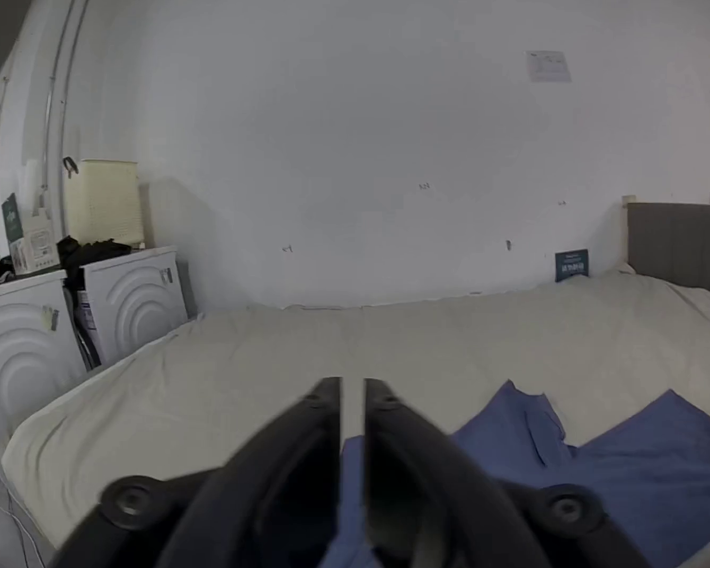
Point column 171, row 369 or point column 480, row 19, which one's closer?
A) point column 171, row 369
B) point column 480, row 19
A) point column 171, row 369
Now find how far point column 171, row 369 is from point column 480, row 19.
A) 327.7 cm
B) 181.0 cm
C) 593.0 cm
B) 181.0 cm
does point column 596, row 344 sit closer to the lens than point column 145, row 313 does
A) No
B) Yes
B) Yes
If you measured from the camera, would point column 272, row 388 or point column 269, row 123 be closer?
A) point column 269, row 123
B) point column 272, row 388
B) point column 272, row 388
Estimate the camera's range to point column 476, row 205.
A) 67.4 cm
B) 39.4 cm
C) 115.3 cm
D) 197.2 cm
C) 115.3 cm
